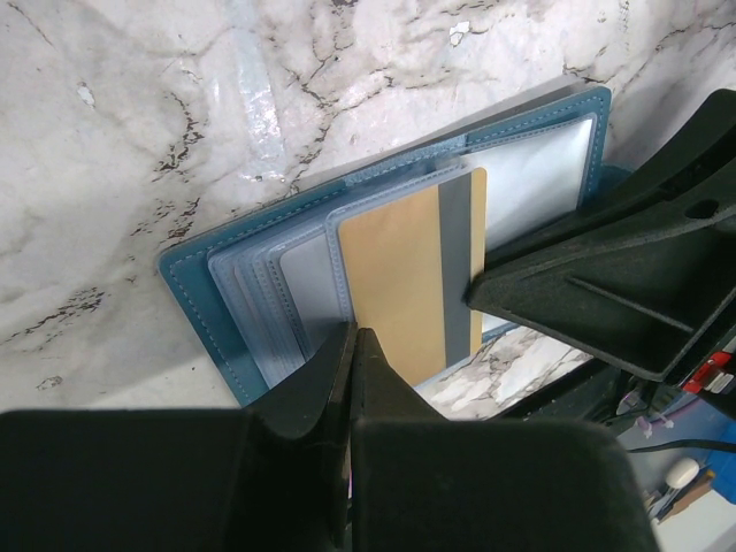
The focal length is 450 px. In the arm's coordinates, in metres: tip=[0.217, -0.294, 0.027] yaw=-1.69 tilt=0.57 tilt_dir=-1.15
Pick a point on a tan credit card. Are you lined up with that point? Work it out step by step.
Tan credit card: pixel (397, 277)
Going straight down, the gripper lands at: (329, 309)
Error right in the picture ≈ 0.018 m
Error up in the picture ≈ 0.016 m
Picture right, in the arm's axes = (cos(yaw), sin(yaw)) = (cos(-1.69), sin(-1.69)) = (-0.119, -0.993)
Picture up, in the arm's axes = (-sin(yaw), cos(yaw)) = (0.993, -0.119)
Move = error right · picture right + error up · picture up = 0.018 · (-0.119, -0.993) + 0.016 · (0.993, -0.119) = (0.014, -0.020) m
New position = tip + move = (0.217, -0.294) + (0.014, -0.020) = (0.231, -0.314) m
Distance to move = √(0.014² + (-0.020)²) = 0.024 m
Lined up (within 0.02 m)? 0.024 ≥ 0.02, so no
